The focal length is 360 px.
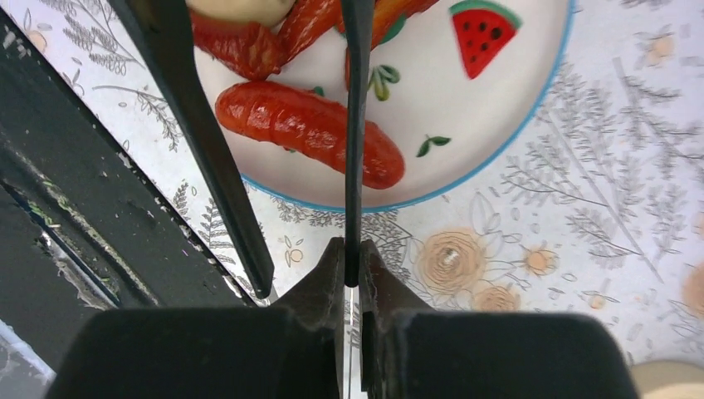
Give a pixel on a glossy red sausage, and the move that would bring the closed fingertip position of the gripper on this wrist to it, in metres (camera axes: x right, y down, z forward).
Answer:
(307, 129), offset (-0.021, -0.052, 0.013)

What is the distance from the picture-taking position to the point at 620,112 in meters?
0.200

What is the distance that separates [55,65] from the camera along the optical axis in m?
0.185

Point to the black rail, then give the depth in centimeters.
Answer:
[66,209], 20.0 centimeters

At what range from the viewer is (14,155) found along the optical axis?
19.2cm

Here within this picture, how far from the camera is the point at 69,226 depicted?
20.1 cm

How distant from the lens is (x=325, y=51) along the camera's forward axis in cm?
18.1

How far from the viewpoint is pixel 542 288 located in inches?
8.61

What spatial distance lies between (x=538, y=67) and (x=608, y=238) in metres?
0.114

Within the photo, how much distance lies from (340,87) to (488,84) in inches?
3.02

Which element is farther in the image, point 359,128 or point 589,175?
point 589,175

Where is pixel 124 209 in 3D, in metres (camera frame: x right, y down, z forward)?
(-0.130, 0.003, 0.200)

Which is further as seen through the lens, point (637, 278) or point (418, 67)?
point (637, 278)

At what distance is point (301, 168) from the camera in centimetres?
18.4

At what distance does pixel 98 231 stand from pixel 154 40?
163 mm

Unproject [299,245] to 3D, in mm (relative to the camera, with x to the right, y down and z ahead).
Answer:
(-32, 24, 208)

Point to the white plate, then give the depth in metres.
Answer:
[506, 91], 0.183 metres

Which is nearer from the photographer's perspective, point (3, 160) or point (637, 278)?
point (3, 160)

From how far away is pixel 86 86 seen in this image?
18.8cm

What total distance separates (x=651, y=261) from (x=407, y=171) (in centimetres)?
16.5
